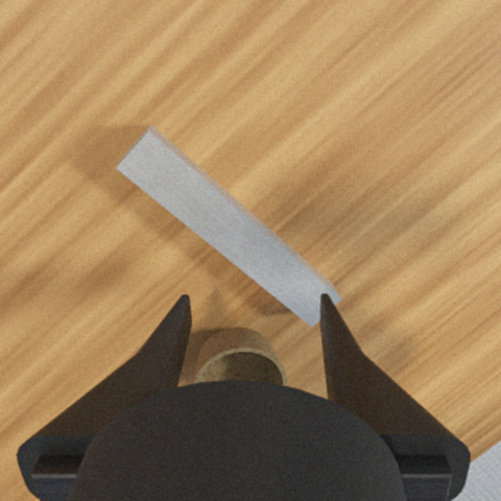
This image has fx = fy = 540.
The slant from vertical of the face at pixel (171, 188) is 90 deg.
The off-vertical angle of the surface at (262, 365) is 90 deg.
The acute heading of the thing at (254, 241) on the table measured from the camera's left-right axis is 44 deg.
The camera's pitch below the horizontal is 67 deg.
